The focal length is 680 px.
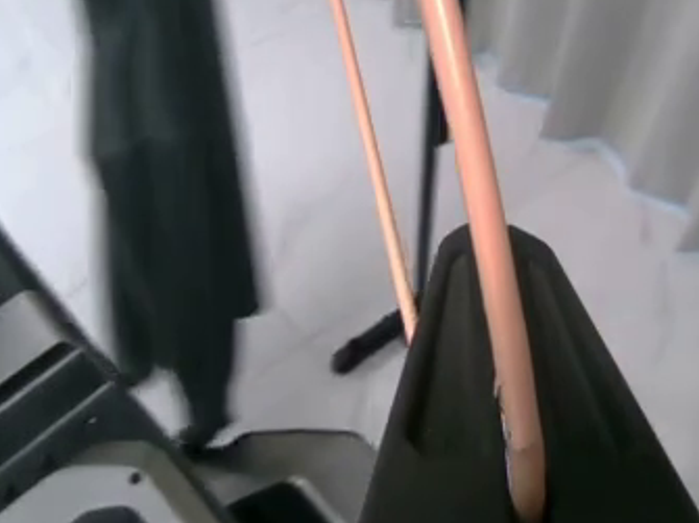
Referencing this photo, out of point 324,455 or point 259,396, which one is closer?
point 324,455

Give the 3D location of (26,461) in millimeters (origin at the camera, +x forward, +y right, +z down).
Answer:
(435, -196, 123)

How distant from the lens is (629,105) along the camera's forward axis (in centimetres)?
142.6

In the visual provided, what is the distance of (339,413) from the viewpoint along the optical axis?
4.012 feet

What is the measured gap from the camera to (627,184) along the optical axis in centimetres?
149.9

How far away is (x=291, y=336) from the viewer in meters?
1.316

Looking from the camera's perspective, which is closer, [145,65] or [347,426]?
[145,65]

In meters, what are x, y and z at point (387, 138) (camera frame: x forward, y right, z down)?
(1.594, 0.094, -0.292)

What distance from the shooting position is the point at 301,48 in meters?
1.790

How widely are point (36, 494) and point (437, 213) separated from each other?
1.150 meters

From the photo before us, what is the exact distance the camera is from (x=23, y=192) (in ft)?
5.021

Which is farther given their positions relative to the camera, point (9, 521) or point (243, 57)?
point (243, 57)

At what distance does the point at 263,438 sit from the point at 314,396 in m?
0.309

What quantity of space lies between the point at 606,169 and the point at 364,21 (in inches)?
30.64

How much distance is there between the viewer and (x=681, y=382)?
48.19 inches

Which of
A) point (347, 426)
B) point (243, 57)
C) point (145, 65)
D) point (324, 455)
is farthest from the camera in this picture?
point (243, 57)

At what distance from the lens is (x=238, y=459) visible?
92.4cm

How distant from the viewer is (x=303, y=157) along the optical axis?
5.182 feet

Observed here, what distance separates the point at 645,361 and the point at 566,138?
0.592m

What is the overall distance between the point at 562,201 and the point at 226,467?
3.162 ft

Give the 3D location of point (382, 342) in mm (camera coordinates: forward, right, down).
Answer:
(1283, 68, 156)

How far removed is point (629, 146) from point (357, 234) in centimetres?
65.4

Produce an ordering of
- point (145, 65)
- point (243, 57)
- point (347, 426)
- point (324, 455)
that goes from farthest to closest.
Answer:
point (243, 57) > point (347, 426) > point (324, 455) > point (145, 65)
